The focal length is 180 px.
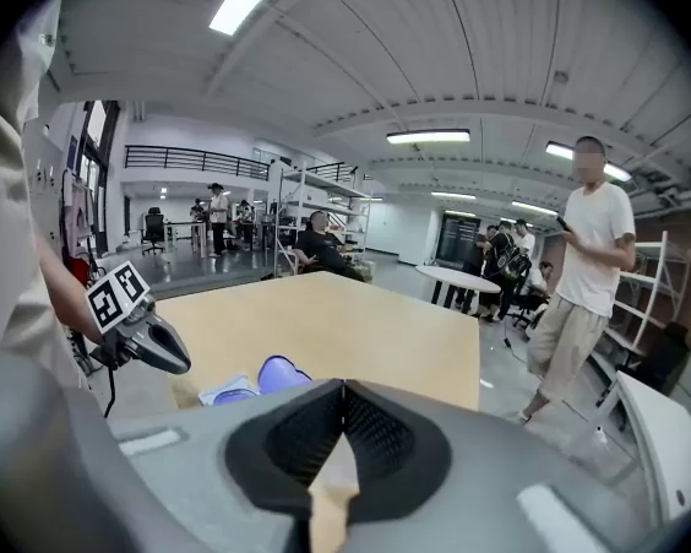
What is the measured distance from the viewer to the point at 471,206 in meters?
5.23

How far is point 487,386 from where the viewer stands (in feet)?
4.15

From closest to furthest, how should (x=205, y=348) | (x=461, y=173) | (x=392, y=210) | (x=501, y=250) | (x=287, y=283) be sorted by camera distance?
(x=205, y=348) < (x=287, y=283) < (x=501, y=250) < (x=461, y=173) < (x=392, y=210)

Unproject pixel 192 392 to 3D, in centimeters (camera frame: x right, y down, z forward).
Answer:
(-29.7, 22.0, 25.5)

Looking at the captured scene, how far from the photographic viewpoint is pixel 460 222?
17.917ft

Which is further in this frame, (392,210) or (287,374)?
(392,210)

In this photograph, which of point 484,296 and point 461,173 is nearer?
point 484,296

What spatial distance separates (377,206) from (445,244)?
8.694 ft

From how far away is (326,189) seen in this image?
11.919ft

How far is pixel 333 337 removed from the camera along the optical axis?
0.53m

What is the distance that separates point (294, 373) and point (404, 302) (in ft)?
2.35

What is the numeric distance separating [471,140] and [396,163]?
76.57 inches

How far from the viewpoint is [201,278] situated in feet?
7.64

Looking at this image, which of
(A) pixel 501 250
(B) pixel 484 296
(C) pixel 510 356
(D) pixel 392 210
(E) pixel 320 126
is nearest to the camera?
(C) pixel 510 356

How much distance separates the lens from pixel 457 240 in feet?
18.19

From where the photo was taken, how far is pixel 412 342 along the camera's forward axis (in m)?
0.55

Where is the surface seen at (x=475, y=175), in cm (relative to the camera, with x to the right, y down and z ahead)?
(323.0, -255.3, 378.6)

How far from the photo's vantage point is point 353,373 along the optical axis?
0.39 m

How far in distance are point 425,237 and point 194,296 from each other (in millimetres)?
6055

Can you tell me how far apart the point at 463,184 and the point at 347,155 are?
339.9cm

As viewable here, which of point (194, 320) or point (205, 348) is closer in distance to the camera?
point (205, 348)

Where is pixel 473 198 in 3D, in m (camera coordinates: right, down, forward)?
(3.611, -2.274, 4.473)

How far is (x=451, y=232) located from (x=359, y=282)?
5842mm
